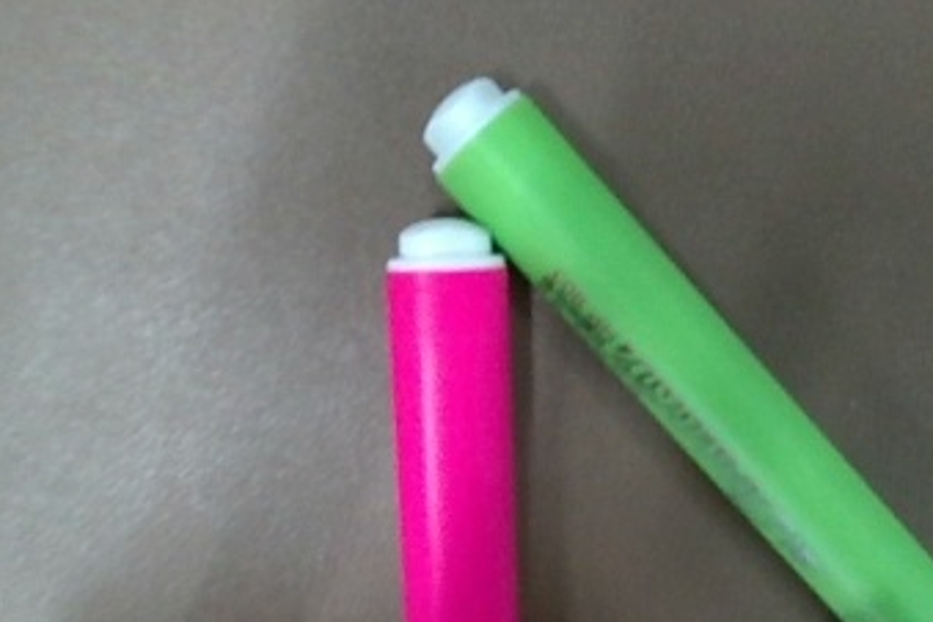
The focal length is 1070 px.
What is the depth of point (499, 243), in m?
0.141
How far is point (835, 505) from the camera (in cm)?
14.3
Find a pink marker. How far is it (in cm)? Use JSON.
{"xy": [449, 276], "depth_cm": 13.4}
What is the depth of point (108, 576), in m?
0.149
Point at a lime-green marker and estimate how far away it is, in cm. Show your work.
Location: (505, 161)
Opposite edges: (726, 495), (809, 419)
Span in the image = sqrt((809 - 726)**2 + (495 - 419)**2) = 113 px
Physical span ~ 1.5 cm
Distance = focal length * physical span / span in the image = 1070 * 1.5 / 113 = 14.2 cm
